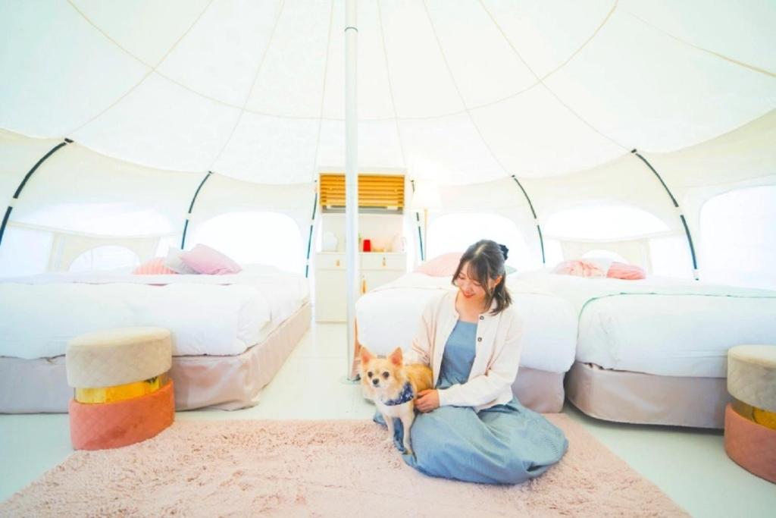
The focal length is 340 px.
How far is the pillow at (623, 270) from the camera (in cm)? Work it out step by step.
Edges: (607, 270), (645, 275)
True size: about 36.1 cm
Apparent size = sqrt((645 - 607)^2 + (275 - 270)^2) = 38 px
Distance = focal length * true size / apparent size = 340 * 36.1 / 38 = 323.0 cm
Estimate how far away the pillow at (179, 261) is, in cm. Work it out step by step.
Edges: (170, 248), (195, 274)
True size: about 34.9 cm
Apparent size = sqrt((195 - 170)^2 + (274 - 248)^2) = 36 px
Distance = focal length * true size / apparent size = 340 * 34.9 / 36 = 329.6 cm
